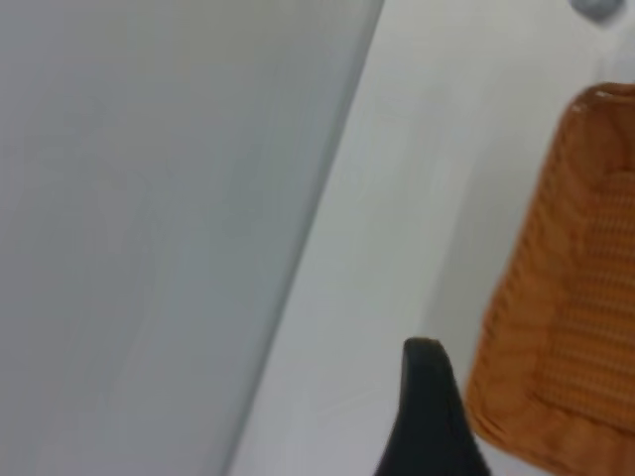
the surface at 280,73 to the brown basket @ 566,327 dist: 0.388 m
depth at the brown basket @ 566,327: 0.540 m
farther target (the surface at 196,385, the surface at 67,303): the surface at 196,385
